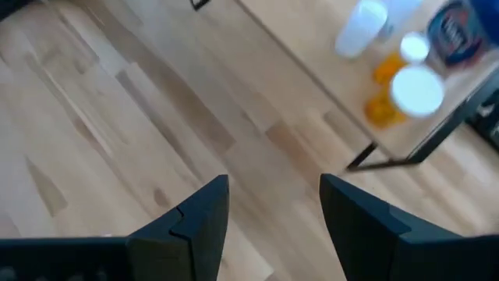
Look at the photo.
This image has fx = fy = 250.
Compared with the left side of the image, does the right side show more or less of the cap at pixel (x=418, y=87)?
more
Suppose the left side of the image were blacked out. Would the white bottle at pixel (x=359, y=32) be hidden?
no
